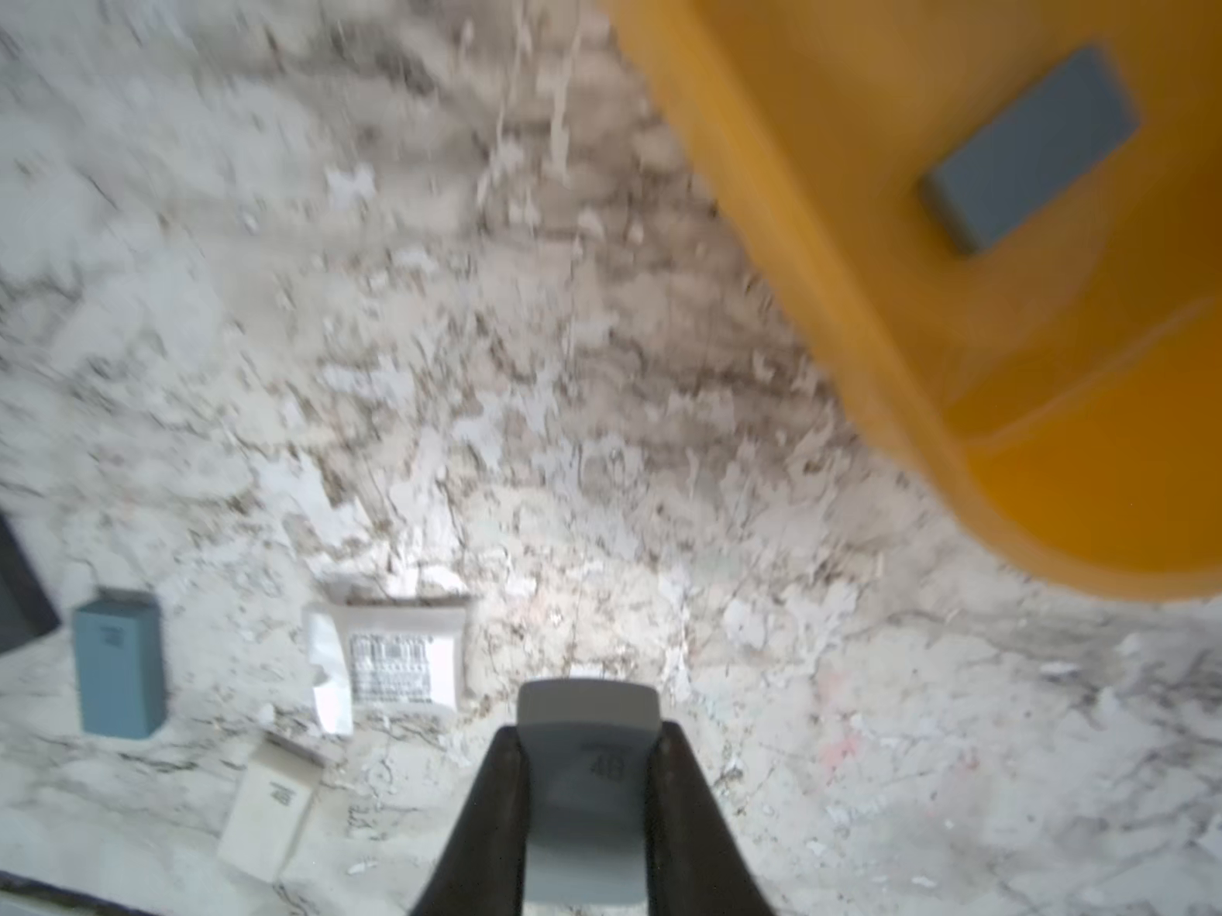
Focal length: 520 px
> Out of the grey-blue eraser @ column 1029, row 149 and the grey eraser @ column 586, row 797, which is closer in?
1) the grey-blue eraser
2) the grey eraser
2
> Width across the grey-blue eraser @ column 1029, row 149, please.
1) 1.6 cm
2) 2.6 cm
2
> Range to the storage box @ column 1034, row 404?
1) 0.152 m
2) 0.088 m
1
